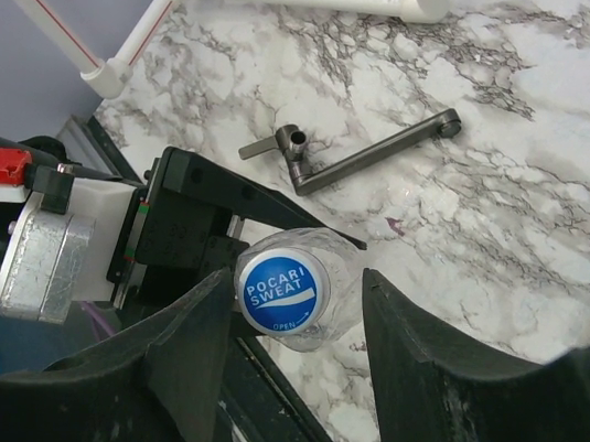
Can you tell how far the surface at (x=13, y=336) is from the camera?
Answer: About 29 inches.
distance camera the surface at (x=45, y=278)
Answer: About 6 inches.
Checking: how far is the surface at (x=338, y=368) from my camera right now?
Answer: About 18 inches.
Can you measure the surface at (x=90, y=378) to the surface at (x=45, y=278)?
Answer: About 5 inches.
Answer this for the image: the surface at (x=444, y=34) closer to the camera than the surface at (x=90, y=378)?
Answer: No.
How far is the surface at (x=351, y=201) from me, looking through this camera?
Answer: About 19 inches.
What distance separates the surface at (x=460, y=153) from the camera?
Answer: About 17 inches.
